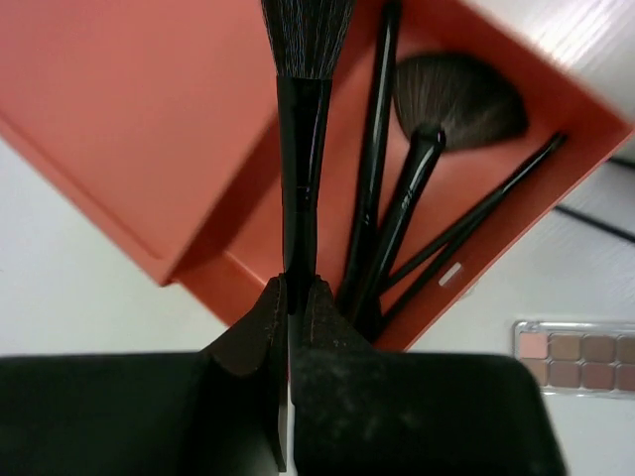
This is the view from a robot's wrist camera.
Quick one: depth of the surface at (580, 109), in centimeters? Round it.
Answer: About 16 cm.
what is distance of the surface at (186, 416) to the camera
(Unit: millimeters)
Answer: It's about 39 mm away.
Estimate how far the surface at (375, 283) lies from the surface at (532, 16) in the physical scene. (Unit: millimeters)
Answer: Roughly 209 mm.
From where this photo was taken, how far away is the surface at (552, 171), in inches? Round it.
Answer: Close to 7 in.
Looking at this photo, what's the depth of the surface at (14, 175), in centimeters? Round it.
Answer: It's roughly 40 cm from the lens.
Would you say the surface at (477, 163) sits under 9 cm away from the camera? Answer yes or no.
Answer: No
